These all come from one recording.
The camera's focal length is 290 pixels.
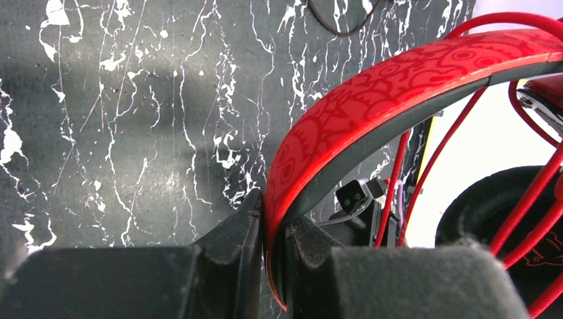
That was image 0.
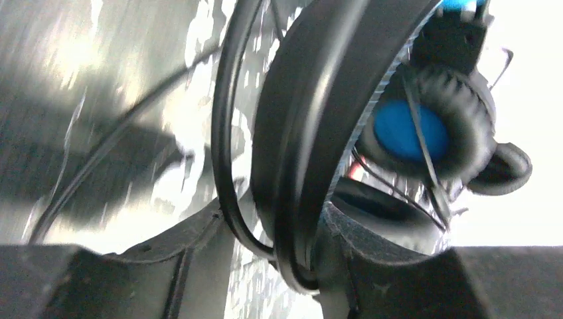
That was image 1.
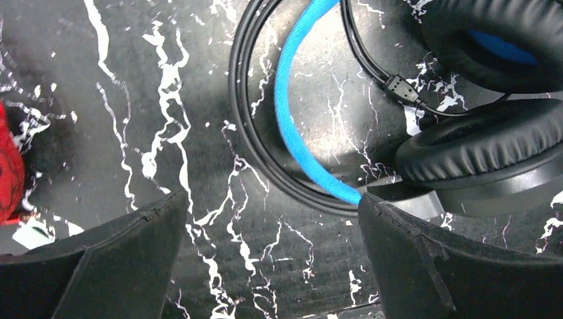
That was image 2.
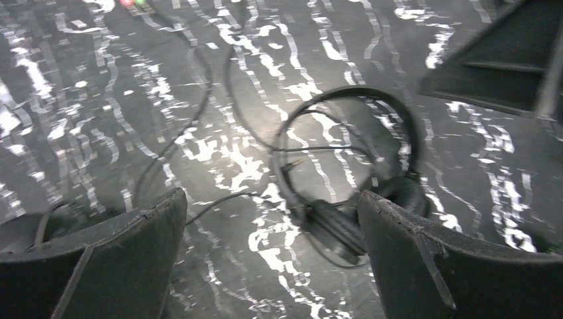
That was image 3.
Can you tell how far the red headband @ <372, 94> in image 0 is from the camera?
9.1 cm
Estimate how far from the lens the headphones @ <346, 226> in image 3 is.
27.3 cm
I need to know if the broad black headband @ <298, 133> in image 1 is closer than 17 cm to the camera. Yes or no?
yes
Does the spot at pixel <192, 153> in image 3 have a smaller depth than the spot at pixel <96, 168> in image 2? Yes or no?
no
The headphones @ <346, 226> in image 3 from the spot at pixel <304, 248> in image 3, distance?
6.3 cm
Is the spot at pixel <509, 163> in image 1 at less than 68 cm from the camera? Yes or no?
yes
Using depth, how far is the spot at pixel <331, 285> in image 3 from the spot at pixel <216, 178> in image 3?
17.2 cm
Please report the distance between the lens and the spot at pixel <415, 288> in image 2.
8.8 cm
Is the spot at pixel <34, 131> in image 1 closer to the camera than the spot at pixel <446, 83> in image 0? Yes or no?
no
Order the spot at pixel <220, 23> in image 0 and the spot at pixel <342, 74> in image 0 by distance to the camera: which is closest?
the spot at pixel <220, 23> in image 0
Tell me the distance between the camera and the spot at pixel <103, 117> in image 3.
29.9 cm
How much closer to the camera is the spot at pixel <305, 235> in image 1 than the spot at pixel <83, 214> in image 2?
14.2 cm
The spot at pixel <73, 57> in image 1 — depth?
11.7 cm
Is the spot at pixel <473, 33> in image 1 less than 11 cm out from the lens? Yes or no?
no
